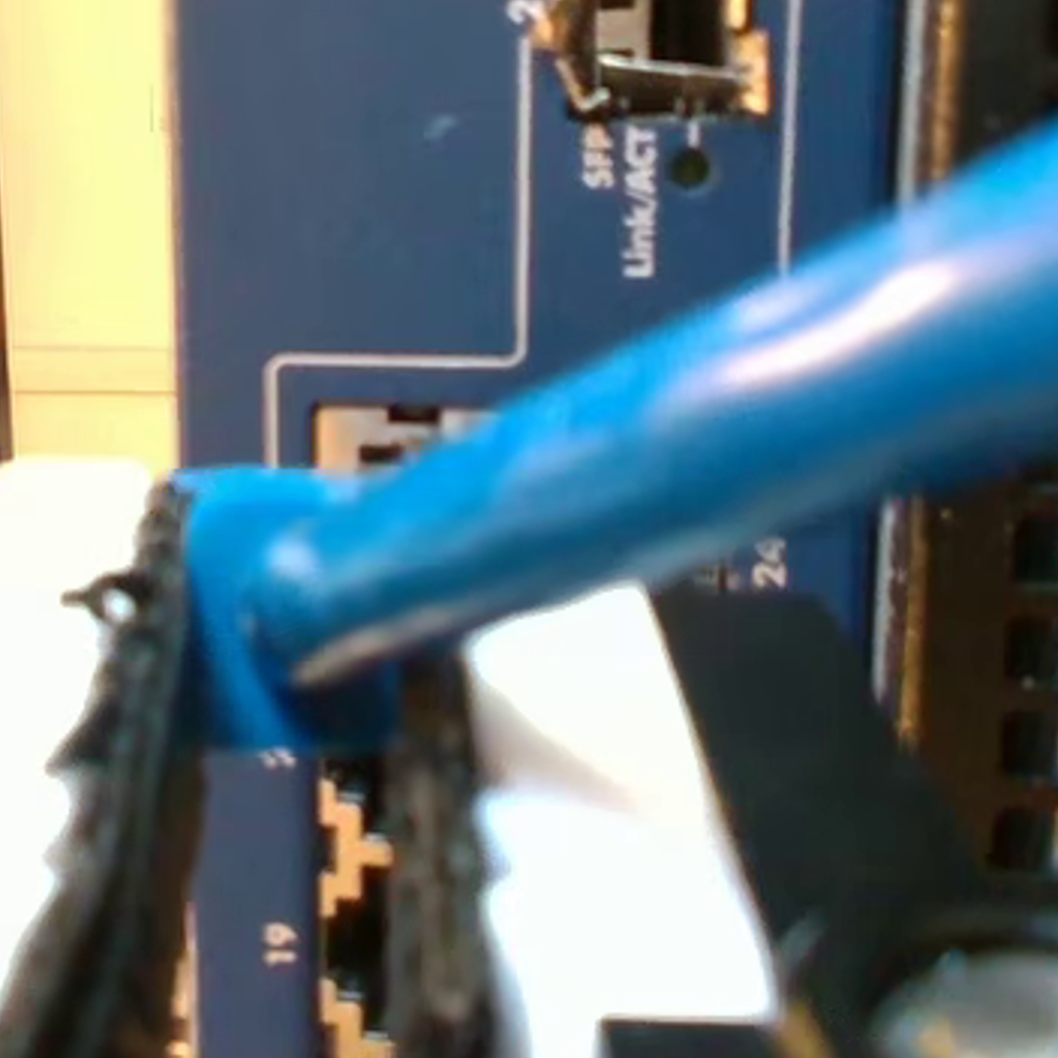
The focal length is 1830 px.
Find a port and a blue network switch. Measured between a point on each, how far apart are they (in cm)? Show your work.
Port: pixel (647, 28), depth ≈ 10.7 cm
Blue network switch: pixel (407, 238), depth ≈ 11.2 cm
Offset across the image ≈ 1.8 cm
Depth offset = 11.2 - 10.7 = 0.5 cm
Total distance = √(offset across the image² + depth offset²) = √(1.8² + 0.5²) = 1.9 cm
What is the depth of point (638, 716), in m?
0.084
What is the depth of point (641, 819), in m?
0.076
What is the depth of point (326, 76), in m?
0.111
